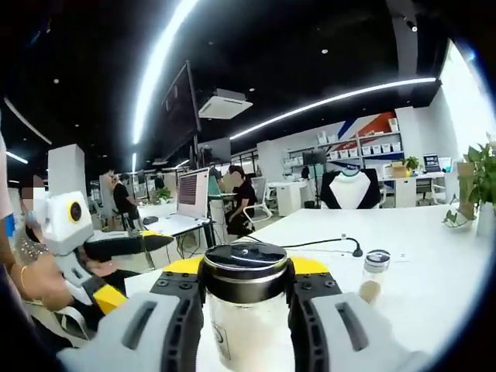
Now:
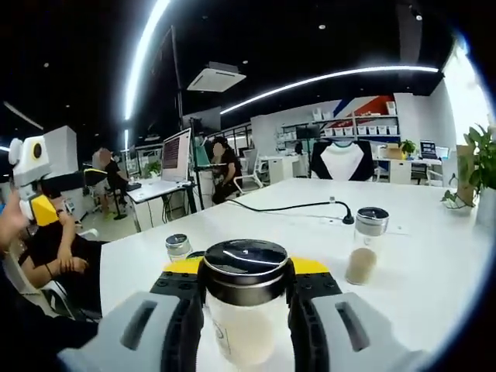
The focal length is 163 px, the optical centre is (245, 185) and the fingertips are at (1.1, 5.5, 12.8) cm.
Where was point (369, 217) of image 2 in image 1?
[375, 261]
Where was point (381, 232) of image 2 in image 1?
[385, 269]
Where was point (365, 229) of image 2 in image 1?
[371, 269]
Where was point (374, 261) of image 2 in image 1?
[379, 291]
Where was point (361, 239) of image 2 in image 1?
[368, 275]
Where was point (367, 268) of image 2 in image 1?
[374, 297]
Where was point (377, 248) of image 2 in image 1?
[382, 279]
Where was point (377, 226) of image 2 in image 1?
[381, 267]
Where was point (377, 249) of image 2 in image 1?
[382, 281]
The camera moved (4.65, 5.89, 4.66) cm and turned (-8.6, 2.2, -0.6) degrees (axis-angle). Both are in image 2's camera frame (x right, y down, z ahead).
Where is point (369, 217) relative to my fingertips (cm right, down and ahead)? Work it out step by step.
Same point in image 1: (375, 261)
Lens distortion: too large to triangulate
Depth: about 17.4 cm
Right of the camera: about 17.0 cm
Down from the camera: about 4.5 cm
Offset = (right, down, depth) - fingertips = (17.0, 4.5, 17.4) - (1.1, 5.5, 12.8) = (15.9, -1.0, 4.6) cm
Between the fingers? no
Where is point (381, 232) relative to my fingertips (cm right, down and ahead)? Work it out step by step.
Same point in image 1: (385, 269)
Lens distortion: too large to triangulate
Depth: about 16.1 cm
Right of the camera: about 18.9 cm
Down from the camera: about 6.7 cm
Offset = (right, down, depth) - fingertips = (18.9, 6.7, 16.1) - (1.1, 5.5, 12.8) = (17.8, 1.2, 3.3) cm
Between the fingers? no
